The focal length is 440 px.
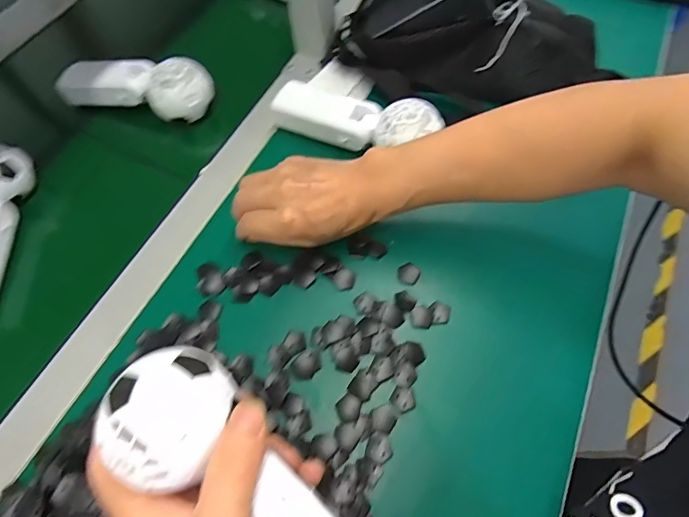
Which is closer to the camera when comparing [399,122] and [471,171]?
[471,171]

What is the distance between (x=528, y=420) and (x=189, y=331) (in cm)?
26.8

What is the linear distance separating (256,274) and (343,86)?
24.1 centimetres

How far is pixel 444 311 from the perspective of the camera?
355 mm

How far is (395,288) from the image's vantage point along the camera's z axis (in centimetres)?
37.0

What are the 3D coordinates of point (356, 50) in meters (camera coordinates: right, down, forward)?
(0.014, -0.234, 0.495)

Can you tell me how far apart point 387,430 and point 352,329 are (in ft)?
0.264

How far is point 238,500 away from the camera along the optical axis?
0.179m

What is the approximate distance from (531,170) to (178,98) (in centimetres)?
35.1

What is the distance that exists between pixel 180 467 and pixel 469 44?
0.437 m

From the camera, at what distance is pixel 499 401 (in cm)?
32.5

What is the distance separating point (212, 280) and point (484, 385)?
238mm

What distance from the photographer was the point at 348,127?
0.418m

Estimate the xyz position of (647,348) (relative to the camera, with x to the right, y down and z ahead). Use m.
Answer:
(0.735, 0.218, 1.069)

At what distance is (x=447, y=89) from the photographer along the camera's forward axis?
468 millimetres

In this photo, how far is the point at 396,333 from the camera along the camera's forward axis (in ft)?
1.151

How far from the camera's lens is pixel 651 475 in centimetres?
21.2

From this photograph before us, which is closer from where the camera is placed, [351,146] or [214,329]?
[214,329]

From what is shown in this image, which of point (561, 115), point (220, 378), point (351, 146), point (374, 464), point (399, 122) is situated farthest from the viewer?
point (351, 146)

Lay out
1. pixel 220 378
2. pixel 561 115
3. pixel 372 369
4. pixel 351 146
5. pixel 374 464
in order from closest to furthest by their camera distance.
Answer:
pixel 220 378 → pixel 561 115 → pixel 374 464 → pixel 372 369 → pixel 351 146

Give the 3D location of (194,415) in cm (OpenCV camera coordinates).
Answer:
(-6.6, 6.9, 19.4)

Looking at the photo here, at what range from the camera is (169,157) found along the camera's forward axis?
20.74 inches
